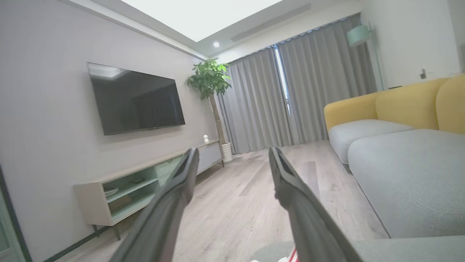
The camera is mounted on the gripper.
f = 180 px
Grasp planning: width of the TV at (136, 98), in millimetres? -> 722 mm.
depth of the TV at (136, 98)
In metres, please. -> 2.084 m.
